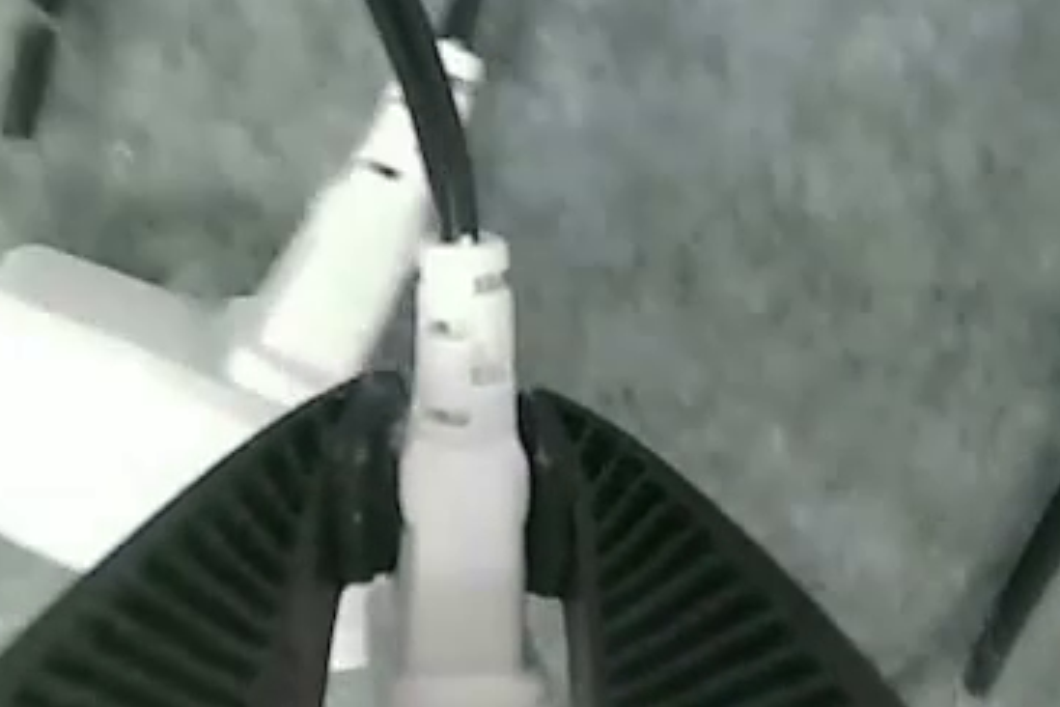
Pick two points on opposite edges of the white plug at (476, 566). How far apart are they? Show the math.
True span: about 1.1 cm
Opposite edges: (397, 573), (524, 563)
Span in pixels = sqrt((524 - 397)^2 + (573 - 563)^2) = 127 px
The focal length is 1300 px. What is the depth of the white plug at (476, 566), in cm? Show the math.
Depth = focal length * true span / span in pixels = 1300 * 1.1 / 127 = 11.3 cm
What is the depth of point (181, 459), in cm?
12.9
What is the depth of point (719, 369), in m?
0.14
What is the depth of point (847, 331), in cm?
14.5
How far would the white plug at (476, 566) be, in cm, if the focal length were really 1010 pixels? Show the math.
Depth = focal length * true span / span in pixels = 1010 * 1.1 / 127 = 8.7 cm
